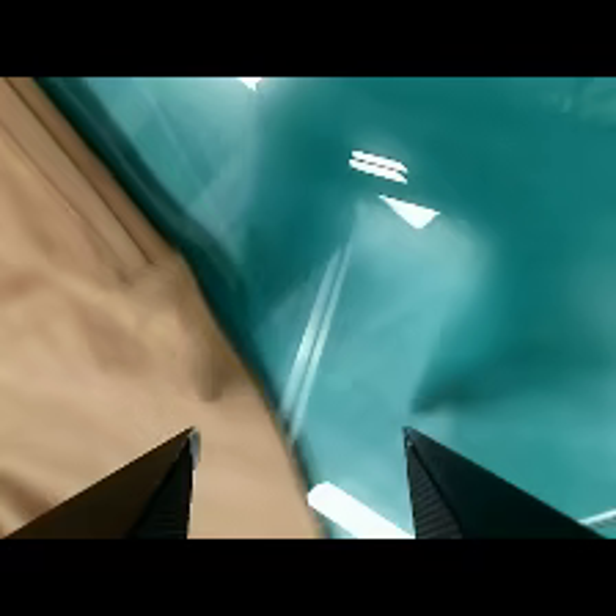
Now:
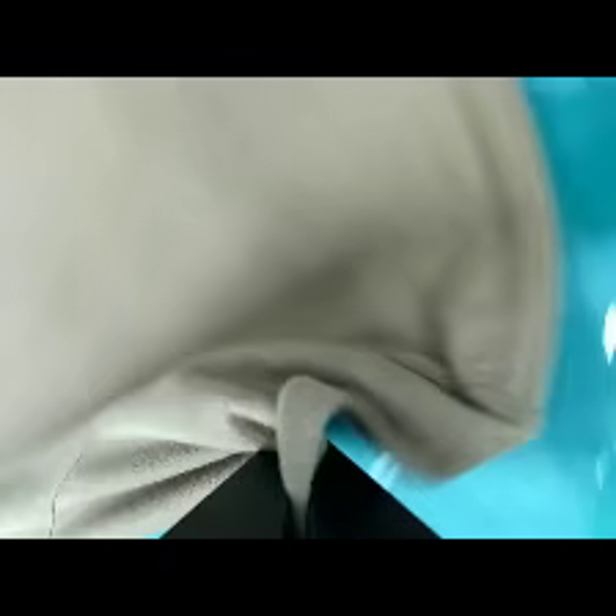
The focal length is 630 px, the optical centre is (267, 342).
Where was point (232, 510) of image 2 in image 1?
on the gripper
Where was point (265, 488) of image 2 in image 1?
on the gripper
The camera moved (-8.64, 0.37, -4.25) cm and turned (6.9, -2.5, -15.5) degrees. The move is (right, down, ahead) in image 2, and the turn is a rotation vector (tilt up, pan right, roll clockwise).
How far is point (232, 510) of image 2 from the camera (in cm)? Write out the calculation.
In image 1: it moves with the camera, so can't triangulate
Depth ≈ 11.6 cm
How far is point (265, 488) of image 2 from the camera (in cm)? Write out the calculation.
In image 1: it moves with the camera, so can't triangulate
Depth ≈ 12.5 cm
